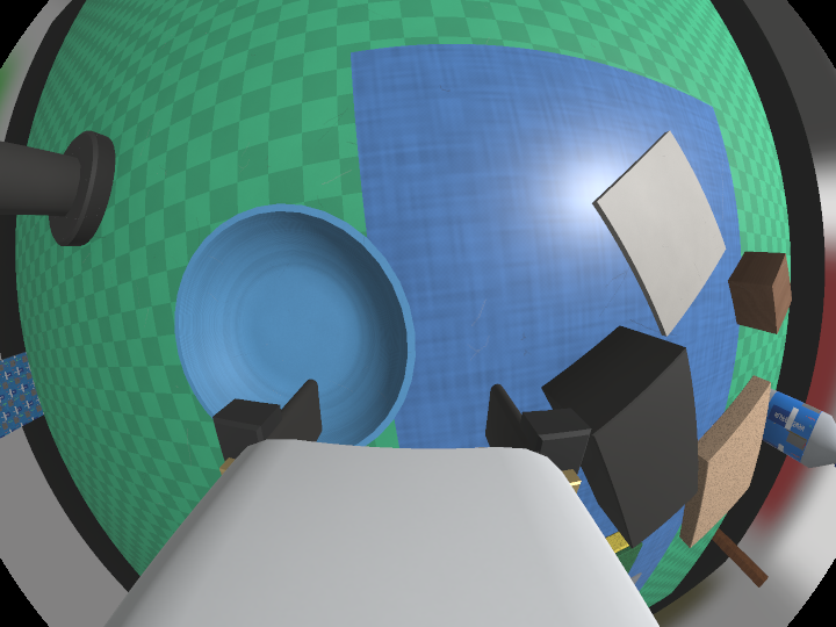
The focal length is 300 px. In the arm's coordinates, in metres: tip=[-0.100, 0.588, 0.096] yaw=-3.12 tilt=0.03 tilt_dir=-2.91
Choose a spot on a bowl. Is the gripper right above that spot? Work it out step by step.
Bowl: pixel (296, 319)
Going straight down, the gripper lands at: (403, 397)
Gap right in the picture ≈ -0.051 m
Gap up in the picture ≈ 0.027 m
Picture right, in the arm's axes = (cos(yaw), sin(yaw)) = (cos(-3.12), sin(-3.12)) = (-1.000, -0.022)
Picture up, in the arm's axes = (-sin(yaw), cos(yaw)) = (0.022, -1.000)
Move = gap right × picture right + gap up × picture up = -0.051 × (-1.000, -0.022) + 0.027 × (0.022, -1.000) = (0.052, -0.026) m
Goal = tip + move = (-0.100, 0.588) + (0.052, -0.026) = (-0.048, 0.562) m
Distance to move = √(0.052² + (-0.026)²) = 0.058 m
Lined up (within 0.02 m)? 0.058 ≥ 0.02, so no
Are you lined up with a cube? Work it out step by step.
Cube: pixel (750, 290)
Going straight down, the gripper lands at: (403, 397)
Gap right in the picture ≈ 0.253 m
Gap up in the picture ≈ 0.055 m
Picture right, in the arm's axes = (cos(yaw), sin(yaw)) = (cos(-3.12), sin(-3.12)) = (-1.000, -0.022)
Picture up, in the arm's axes = (-sin(yaw), cos(yaw)) = (0.022, -1.000)
Move = gap right × picture right + gap up × picture up = 0.253 × (-1.000, -0.022) + 0.055 × (0.022, -1.000) = (-0.252, -0.061) m
Goal = tip + move = (-0.100, 0.588) + (-0.252, -0.061) = (-0.352, 0.527) m
Distance to move = √((-0.252)² + (-0.061)²) = 0.259 m
Lined up (within 0.02 m)? 0.259 ≥ 0.02, so no
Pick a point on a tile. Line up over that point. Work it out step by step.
Tile: pixel (663, 229)
Going straight down, the gripper lands at: (403, 397)
Gap right in the picture ≈ 0.151 m
Gap up in the picture ≈ 0.084 m
Picture right, in the arm's axes = (cos(yaw), sin(yaw)) = (cos(-3.12), sin(-3.12)) = (-1.000, -0.022)
Picture up, in the arm's axes = (-sin(yaw), cos(yaw)) = (0.022, -1.000)
Move = gap right × picture right + gap up × picture up = 0.151 × (-1.000, -0.022) + 0.084 × (0.022, -1.000) = (-0.149, -0.087) m
Goal = tip + move = (-0.100, 0.588) + (-0.149, -0.087) = (-0.249, 0.501) m
Distance to move = √((-0.149)² + (-0.087)²) = 0.173 m
Already lined up (within 0.02 m)? 0.173 ≥ 0.02, so no
